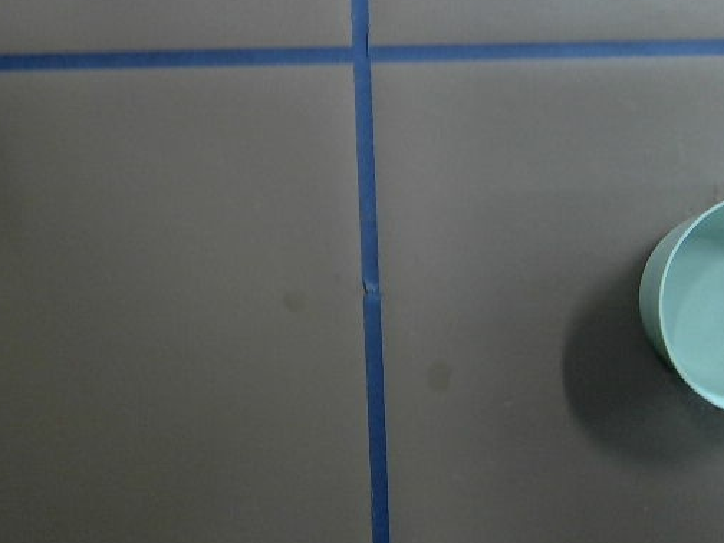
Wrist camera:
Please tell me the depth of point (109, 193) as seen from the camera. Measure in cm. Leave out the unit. 36.0
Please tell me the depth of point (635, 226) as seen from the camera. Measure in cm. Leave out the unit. 38.5
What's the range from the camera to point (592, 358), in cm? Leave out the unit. 38.7
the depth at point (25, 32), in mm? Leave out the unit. 352
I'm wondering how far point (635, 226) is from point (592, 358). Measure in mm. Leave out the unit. 80
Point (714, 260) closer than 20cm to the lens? Nope.
